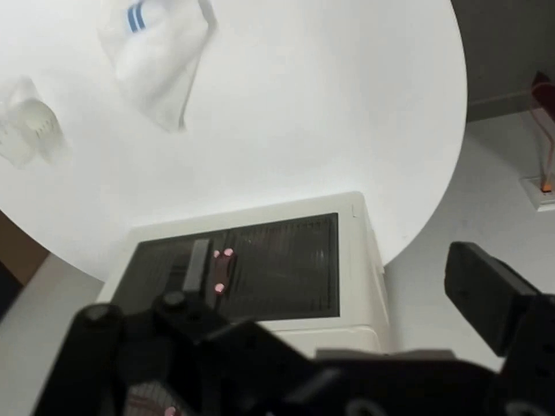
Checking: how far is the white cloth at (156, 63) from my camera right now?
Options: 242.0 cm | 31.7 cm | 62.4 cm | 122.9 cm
62.4 cm
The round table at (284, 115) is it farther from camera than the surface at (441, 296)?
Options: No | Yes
No
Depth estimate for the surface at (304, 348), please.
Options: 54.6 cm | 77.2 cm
54.6 cm
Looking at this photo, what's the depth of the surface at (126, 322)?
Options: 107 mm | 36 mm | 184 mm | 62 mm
107 mm
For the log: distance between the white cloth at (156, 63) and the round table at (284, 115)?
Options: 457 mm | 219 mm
219 mm
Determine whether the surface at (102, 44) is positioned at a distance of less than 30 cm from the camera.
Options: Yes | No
No
